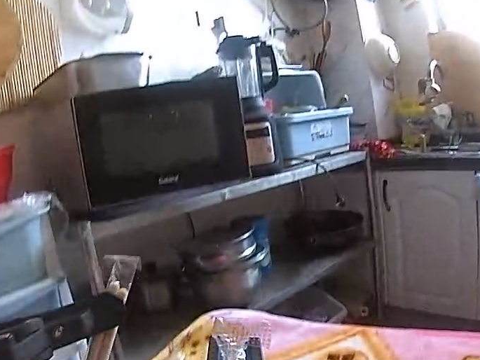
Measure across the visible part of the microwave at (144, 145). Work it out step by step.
Real size ≈ 25.0 cm
Endpoints: (130, 87), (157, 194)
Apparent size = √((157 − 130)² + (194 − 87)²) = 110 px
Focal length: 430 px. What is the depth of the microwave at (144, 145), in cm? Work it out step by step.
Distance = focal length × real size ÷ apparent size = 430 × 25.0 ÷ 110 = 97.7 cm
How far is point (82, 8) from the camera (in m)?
1.162
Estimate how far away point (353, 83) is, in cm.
183.5
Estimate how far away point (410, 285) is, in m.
1.670
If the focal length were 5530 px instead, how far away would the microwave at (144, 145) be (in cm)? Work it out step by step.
Distance = focal length × real size ÷ apparent size = 5530 × 25.0 ÷ 110 = 1256.8 cm
